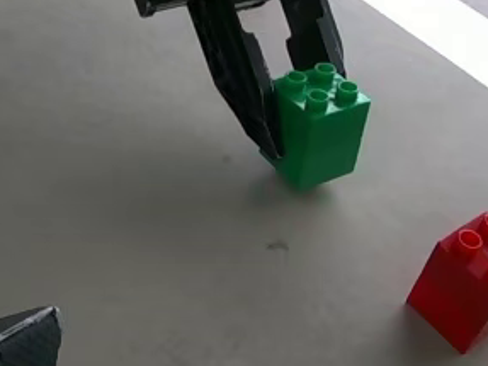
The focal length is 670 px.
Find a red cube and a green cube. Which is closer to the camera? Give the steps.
Red cube: at (483, 268), depth ~ 22.7 cm
Green cube: at (322, 106), depth ~ 26.3 cm
Comparison: 22.7 < 26.3
Closer to the camera: red cube
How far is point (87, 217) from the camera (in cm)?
27.2
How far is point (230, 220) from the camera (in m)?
0.279
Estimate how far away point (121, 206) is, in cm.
27.8
